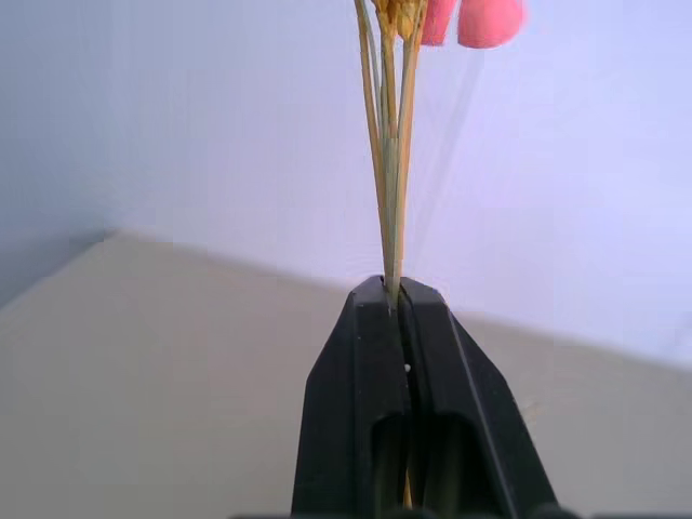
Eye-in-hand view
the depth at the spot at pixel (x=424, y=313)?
Depth: 76 millimeters.

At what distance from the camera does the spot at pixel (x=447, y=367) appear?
Approximately 66 millimeters.

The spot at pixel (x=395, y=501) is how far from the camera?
I'd say 66 millimeters.

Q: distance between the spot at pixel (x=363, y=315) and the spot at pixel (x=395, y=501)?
Close to 30 millimeters.

